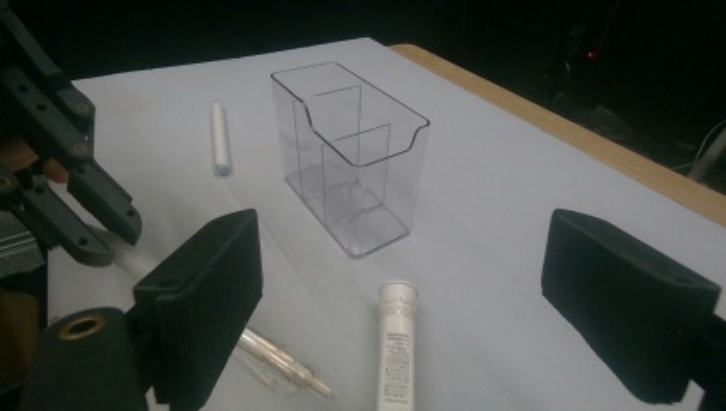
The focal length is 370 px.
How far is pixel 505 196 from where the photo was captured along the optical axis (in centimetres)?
35.7

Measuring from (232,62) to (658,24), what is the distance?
182.0cm

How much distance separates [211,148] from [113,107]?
166 mm

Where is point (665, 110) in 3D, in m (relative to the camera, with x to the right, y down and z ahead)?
(1.308, -0.411, 1.599)

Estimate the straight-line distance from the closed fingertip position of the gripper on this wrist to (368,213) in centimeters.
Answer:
15.0

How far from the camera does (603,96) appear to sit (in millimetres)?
1852

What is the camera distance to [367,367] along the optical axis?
0.221 metres

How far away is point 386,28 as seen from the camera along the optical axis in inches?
47.85

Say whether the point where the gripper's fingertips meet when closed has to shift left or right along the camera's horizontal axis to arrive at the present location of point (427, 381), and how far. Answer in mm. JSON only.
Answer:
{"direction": "right", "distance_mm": 29}

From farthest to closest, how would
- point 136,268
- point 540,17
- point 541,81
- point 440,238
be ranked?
point 541,81
point 540,17
point 440,238
point 136,268

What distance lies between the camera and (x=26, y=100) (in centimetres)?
16.2

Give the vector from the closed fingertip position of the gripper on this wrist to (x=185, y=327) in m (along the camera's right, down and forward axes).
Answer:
(-0.039, 0.015, -0.049)

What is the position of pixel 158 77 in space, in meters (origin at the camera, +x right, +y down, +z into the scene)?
(-0.289, -0.180, 0.522)

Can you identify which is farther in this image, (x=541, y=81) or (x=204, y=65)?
(x=541, y=81)

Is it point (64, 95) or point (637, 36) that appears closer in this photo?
point (64, 95)

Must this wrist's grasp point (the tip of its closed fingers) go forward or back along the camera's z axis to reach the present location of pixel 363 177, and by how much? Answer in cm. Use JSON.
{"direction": "forward", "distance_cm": 12.3}

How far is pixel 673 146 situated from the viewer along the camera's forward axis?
1.597 metres

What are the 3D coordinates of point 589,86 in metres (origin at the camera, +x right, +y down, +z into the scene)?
(1.163, -0.610, 1.896)

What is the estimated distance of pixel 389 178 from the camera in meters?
0.250

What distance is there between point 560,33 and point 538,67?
6.54 inches

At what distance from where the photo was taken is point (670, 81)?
1558 mm

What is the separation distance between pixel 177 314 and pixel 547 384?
22.8 centimetres

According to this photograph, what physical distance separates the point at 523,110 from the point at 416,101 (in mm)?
162

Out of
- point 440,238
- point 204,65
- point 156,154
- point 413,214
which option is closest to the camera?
point 440,238

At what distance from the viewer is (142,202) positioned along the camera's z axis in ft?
1.057

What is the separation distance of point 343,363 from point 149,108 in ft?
1.315

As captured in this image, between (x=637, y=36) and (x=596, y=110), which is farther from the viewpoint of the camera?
(x=596, y=110)
